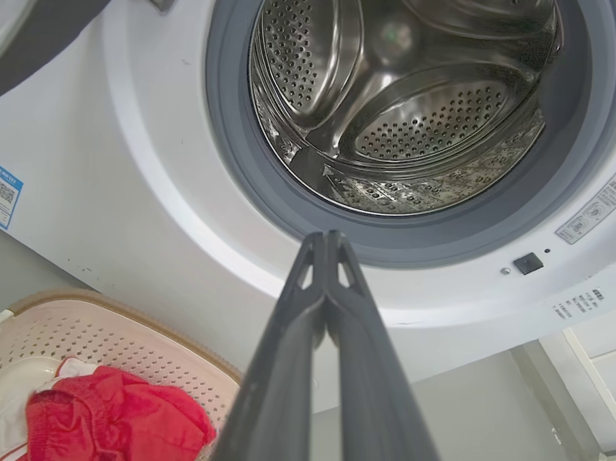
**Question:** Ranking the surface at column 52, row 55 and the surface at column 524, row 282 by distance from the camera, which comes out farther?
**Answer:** The surface at column 524, row 282

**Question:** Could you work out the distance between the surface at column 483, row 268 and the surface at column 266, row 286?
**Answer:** About 0.250 m

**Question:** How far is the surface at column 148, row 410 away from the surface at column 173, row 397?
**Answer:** About 0.036 m

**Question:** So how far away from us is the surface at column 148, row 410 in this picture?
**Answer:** About 0.434 m

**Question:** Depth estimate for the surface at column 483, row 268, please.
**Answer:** About 0.377 m

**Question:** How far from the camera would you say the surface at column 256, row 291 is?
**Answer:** About 0.441 m

